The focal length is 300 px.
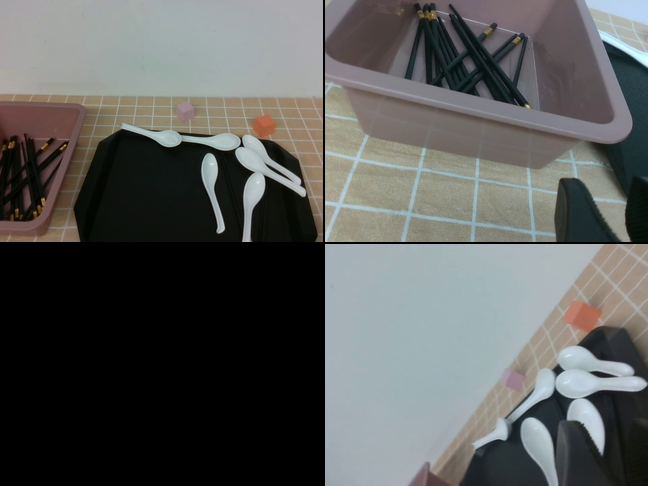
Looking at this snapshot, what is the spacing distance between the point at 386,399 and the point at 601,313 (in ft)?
1.693

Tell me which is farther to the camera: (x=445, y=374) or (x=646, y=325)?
(x=445, y=374)

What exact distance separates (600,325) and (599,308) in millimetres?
35

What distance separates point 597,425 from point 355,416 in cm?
61.2

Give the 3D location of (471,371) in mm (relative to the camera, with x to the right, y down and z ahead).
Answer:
(-36, 15, 695)

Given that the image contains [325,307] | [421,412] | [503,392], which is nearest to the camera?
[325,307]

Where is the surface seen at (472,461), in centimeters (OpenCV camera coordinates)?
(-2.9, 19.8, 62.5)

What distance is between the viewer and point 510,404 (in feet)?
2.005

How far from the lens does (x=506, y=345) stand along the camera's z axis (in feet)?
2.152

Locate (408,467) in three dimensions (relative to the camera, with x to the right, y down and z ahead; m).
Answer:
(-0.229, 0.302, 0.894)

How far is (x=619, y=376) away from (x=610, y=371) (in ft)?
0.052

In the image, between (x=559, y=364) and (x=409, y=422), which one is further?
(x=409, y=422)

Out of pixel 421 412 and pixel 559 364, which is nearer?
pixel 559 364

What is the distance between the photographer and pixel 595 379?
373mm

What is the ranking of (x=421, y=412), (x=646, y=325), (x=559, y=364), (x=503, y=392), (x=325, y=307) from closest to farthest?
(x=646, y=325) < (x=559, y=364) < (x=325, y=307) < (x=503, y=392) < (x=421, y=412)

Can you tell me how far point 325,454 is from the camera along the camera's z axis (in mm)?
834

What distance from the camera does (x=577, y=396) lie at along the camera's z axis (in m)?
0.404

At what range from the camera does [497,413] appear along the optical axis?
649 mm

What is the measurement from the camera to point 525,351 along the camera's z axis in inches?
25.21

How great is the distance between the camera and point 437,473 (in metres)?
0.847

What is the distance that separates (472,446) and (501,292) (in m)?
0.352

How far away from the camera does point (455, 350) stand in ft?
2.153

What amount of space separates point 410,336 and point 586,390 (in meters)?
0.381
